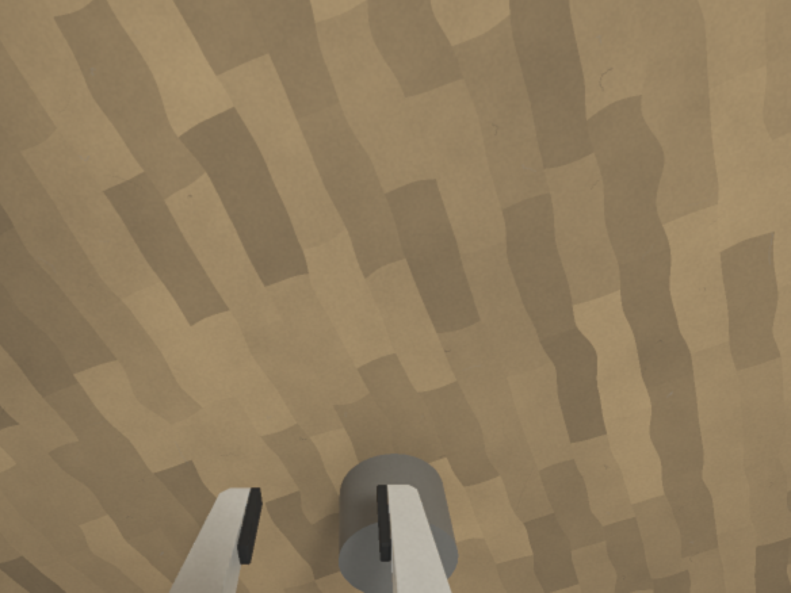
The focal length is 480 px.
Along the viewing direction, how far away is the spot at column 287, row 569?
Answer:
I'd say 0.153 metres.
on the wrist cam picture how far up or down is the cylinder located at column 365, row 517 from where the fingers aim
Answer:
Offset is 0.011 metres down.
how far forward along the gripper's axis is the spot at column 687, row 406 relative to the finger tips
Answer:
Something like 0.021 metres.
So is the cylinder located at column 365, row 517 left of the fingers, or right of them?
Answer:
For the cylinder located at column 365, row 517, it's right.
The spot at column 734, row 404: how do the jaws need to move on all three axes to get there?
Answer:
The fingertips need to go 0.111 metres right, 0.007 metres up and 0.021 metres forward.
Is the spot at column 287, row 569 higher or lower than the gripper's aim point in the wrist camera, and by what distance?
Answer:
You need 0.057 metres down.
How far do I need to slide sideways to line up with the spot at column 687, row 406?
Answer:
Should be 0.098 metres right.
